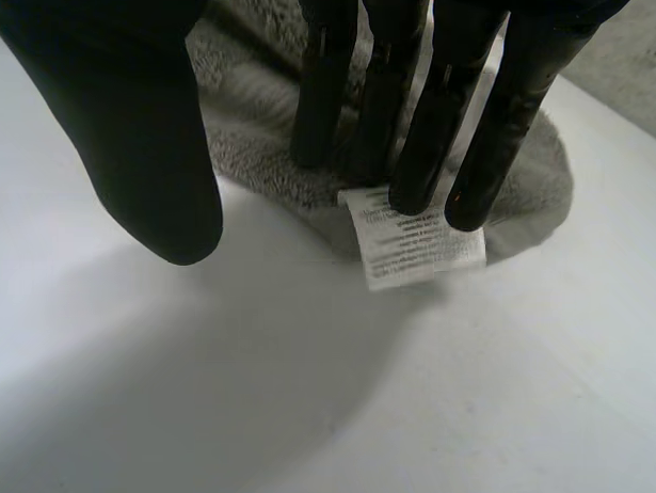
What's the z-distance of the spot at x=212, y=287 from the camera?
Roughly 136 millimeters.
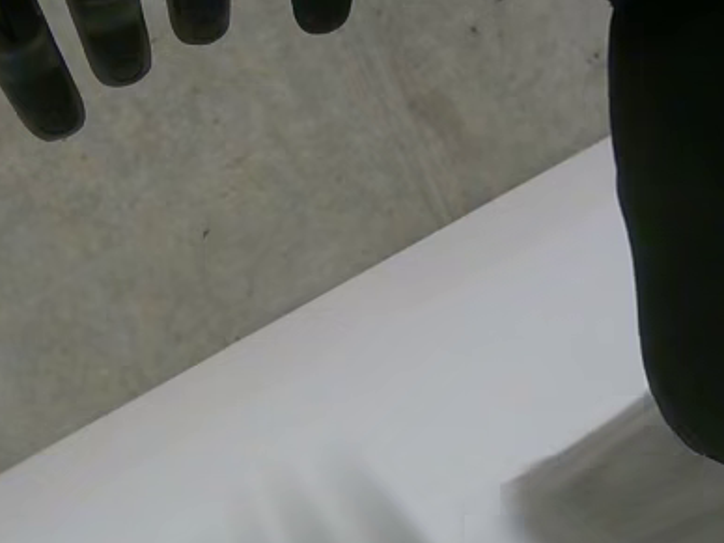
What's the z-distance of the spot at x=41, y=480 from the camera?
Roughly 559 millimeters.
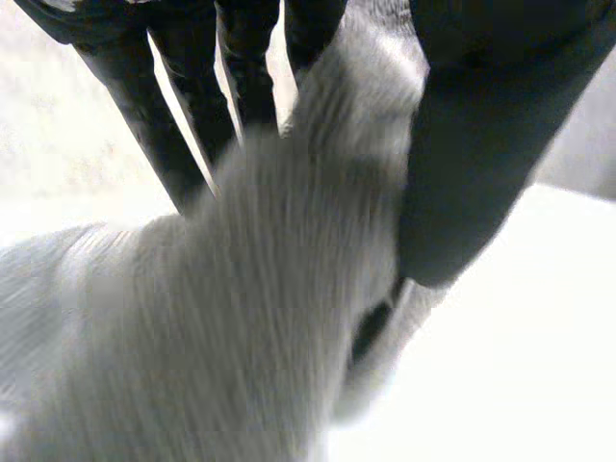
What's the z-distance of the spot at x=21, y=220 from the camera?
Roughly 563 millimeters.
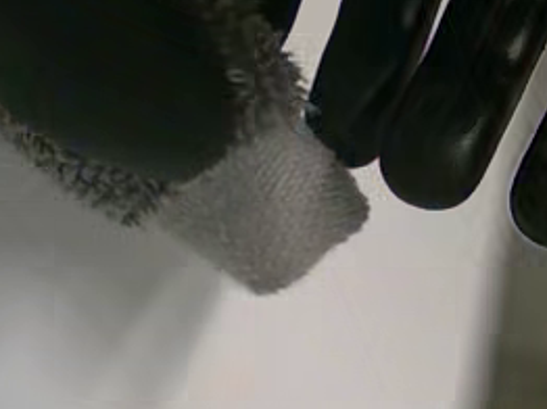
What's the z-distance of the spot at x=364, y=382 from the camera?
Roughly 274 millimeters.
